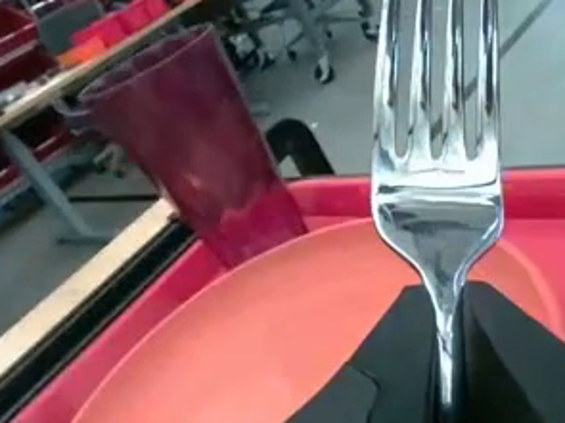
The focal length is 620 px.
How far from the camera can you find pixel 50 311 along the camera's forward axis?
0.54 meters

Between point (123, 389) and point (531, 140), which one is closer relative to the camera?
point (123, 389)

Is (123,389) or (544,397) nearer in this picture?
(544,397)

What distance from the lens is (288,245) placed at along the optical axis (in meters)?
0.37

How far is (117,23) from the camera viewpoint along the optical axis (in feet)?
10.80

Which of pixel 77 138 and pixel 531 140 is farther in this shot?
pixel 77 138

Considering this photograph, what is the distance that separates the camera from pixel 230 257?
0.41m

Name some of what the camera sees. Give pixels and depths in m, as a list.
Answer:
- fork [435,144]: 0.109 m

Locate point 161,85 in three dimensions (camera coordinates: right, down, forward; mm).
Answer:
(-65, -71, 359)

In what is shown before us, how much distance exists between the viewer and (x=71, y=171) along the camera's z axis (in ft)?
13.42

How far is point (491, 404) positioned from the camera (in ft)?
0.24

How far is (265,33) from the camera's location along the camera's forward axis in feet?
14.94

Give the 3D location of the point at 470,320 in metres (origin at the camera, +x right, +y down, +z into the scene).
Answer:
(0.027, 0.016, 0.087)

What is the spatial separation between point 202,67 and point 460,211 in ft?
0.94

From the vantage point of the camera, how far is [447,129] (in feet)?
0.36

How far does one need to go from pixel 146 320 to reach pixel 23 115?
109.13 inches

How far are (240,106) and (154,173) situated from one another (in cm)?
6.5

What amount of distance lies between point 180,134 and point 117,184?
138.17 inches
